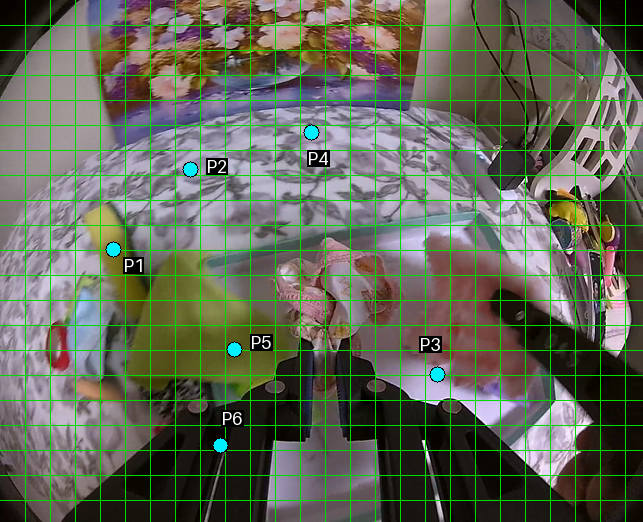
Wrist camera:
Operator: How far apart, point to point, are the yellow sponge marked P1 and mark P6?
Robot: I get 0.153 m.
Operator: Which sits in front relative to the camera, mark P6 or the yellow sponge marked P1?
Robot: Going with mark P6.
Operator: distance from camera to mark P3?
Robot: I'd estimate 0.182 m.
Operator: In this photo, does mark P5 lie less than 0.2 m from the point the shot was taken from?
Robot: yes
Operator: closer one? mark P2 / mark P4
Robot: It's mark P2.
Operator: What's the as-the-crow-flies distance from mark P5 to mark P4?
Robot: Roughly 0.309 m.
